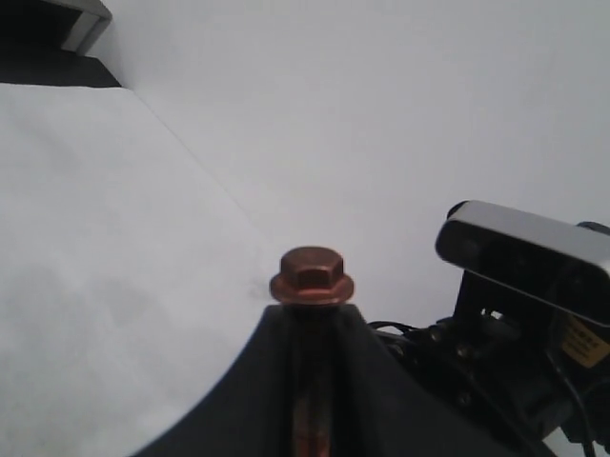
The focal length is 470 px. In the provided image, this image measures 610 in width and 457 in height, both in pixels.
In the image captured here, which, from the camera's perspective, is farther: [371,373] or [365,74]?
[365,74]

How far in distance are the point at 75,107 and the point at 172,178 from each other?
136 mm

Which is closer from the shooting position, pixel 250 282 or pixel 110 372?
pixel 110 372

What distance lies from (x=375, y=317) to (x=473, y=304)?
1.430 feet

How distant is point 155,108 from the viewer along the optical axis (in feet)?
2.10

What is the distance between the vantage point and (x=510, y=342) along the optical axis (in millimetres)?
212

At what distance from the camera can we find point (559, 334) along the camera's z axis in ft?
0.69

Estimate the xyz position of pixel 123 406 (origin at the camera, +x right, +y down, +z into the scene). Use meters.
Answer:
(-0.147, 0.160, 0.384)

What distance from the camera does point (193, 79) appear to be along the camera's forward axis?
61.5 centimetres

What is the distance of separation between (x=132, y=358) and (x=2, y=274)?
0.416 ft

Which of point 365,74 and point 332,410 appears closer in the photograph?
point 332,410

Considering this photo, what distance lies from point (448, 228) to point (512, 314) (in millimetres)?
50

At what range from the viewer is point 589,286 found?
0.589 ft

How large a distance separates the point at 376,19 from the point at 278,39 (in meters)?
0.12

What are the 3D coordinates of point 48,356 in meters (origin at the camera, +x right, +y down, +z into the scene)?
(-0.197, 0.113, 0.363)

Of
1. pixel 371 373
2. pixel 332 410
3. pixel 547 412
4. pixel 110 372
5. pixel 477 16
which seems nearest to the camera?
pixel 371 373

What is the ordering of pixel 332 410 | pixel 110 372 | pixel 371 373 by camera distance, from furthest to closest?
1. pixel 110 372
2. pixel 332 410
3. pixel 371 373

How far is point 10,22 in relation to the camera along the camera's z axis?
0.52 meters

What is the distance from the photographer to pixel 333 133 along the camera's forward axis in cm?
59.4

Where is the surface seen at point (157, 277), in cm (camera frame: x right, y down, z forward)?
(-15.5, 7.3, 49.5)

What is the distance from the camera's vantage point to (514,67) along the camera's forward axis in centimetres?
53.6

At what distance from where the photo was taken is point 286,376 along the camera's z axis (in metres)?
0.09

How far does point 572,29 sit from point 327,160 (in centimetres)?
30.6
